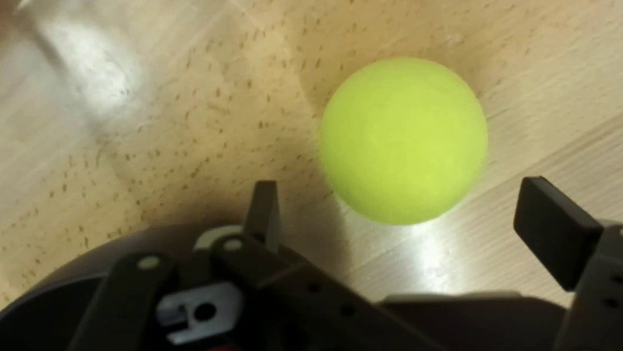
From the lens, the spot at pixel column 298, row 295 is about 3.3 in away.
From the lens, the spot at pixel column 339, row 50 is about 6.9 in away.
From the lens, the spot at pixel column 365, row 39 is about 6.8 in away.
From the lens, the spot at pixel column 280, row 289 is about 3.5 in away.
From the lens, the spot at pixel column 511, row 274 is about 8.6 in away.
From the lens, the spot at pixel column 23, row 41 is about 7.1 in away.
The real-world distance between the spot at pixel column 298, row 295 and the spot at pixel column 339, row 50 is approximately 4.6 in.
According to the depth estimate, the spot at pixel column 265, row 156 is 7.8 in from the camera.
